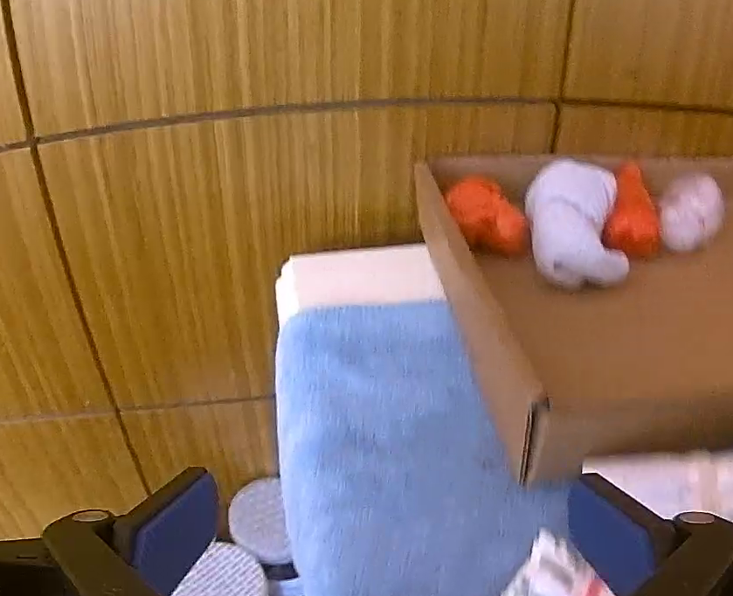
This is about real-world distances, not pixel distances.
From point column 280, row 42 to point column 540, row 146 it is 18.4 cm.
The segment joining point column 287, row 278 and the cardboard tray at column 731, row 301 has a length of 25.4 cm.
The distance separating point column 341, row 258 and point column 11, row 251 is roughly 24.1 cm.
